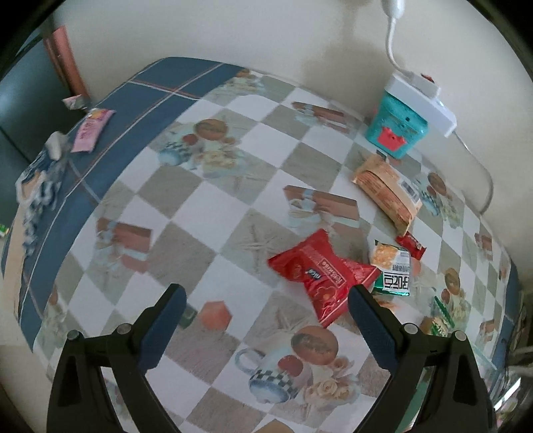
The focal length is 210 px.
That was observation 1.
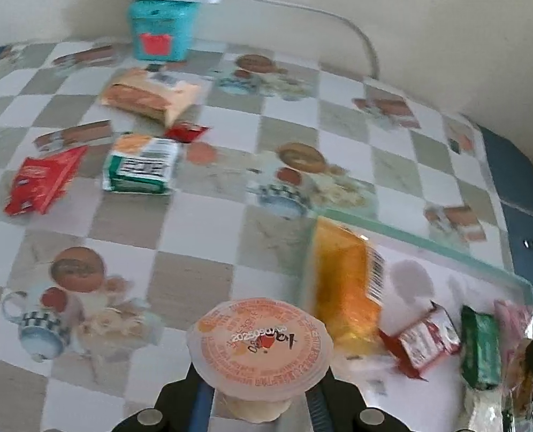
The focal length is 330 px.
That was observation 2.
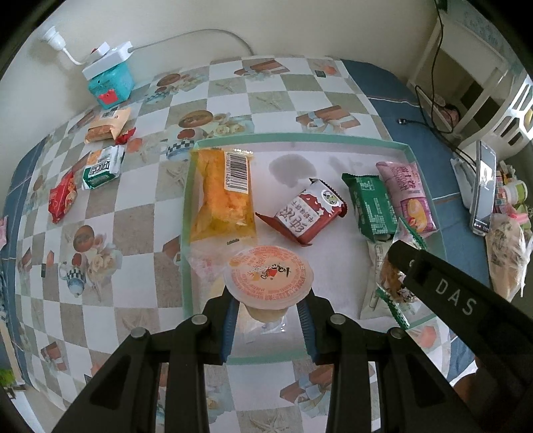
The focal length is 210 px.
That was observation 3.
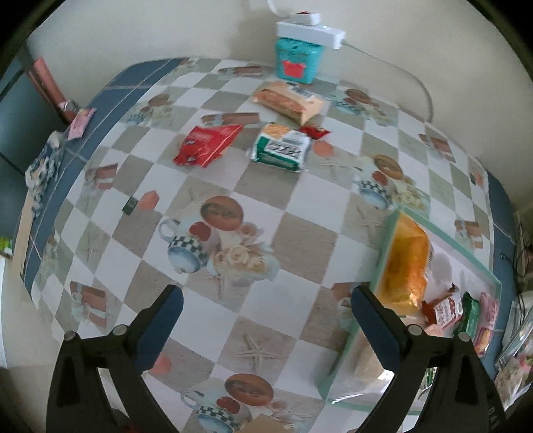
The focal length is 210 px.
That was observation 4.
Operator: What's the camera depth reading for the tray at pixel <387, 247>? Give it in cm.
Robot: 19.0
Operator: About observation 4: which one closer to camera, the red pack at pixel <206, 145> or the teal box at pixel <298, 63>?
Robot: red pack
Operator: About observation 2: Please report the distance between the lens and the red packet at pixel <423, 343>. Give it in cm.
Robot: 23.4
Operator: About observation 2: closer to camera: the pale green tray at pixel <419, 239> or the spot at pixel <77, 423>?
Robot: spot at pixel <77, 423>
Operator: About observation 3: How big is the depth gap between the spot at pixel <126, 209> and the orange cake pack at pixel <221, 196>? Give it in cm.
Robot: 4.2
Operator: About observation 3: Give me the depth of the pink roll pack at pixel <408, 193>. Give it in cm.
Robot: 19.1
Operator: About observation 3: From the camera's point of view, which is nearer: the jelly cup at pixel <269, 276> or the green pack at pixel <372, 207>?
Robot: jelly cup
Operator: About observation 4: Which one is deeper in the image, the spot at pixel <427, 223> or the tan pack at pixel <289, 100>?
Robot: tan pack at pixel <289, 100>
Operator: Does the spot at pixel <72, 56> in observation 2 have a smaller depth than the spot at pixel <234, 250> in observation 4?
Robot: nope
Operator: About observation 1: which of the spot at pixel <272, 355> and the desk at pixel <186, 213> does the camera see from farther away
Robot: desk at pixel <186, 213>
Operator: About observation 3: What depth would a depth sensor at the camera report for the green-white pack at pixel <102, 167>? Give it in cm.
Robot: 20.8
